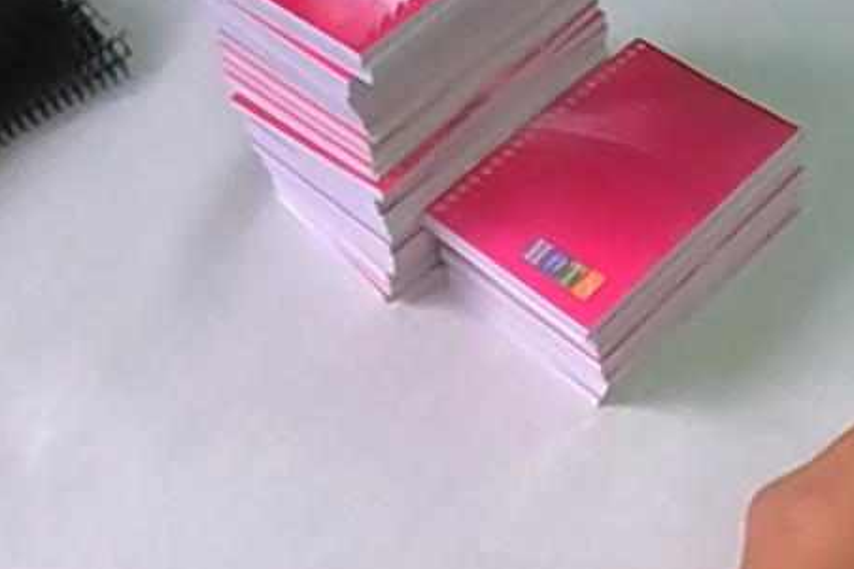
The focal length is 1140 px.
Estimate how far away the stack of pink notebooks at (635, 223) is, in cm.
45.3
